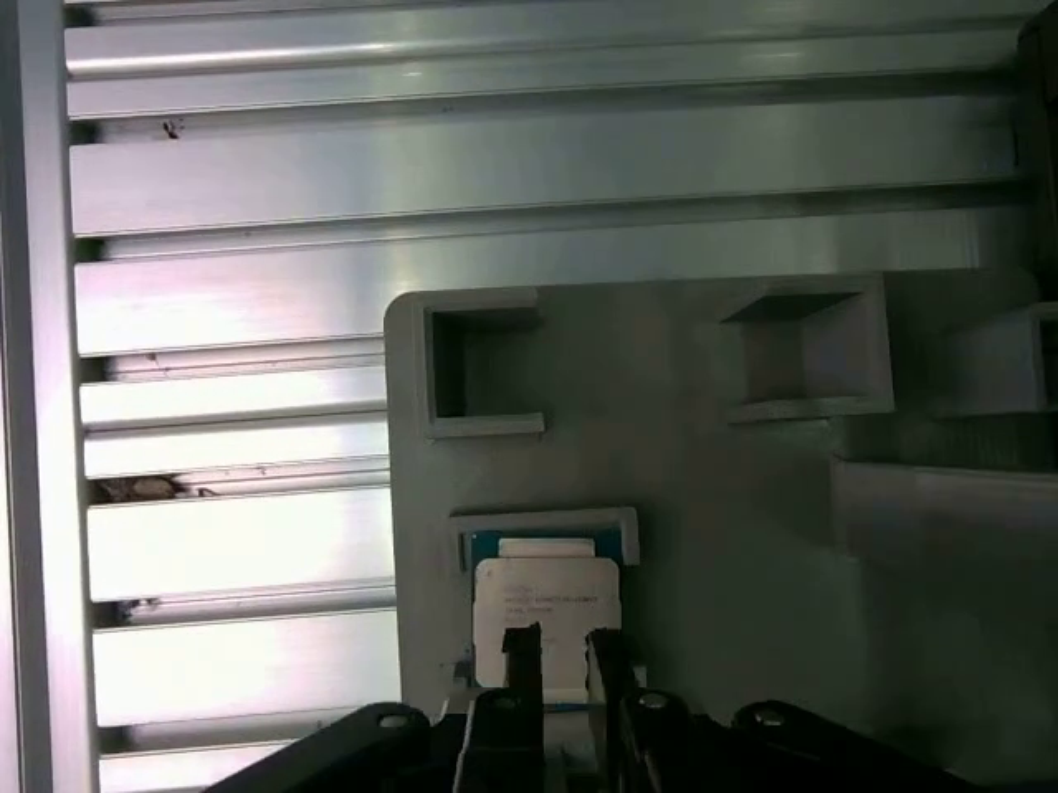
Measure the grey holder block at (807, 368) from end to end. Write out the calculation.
Physical size ≈ 3.7 cm
Opposite edges: (801, 281), (811, 416)
Apparent size = √((811 - 801)² + (416 - 281)²) = 135 px
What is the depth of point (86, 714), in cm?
20.7
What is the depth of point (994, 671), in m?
0.210
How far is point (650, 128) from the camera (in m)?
0.220
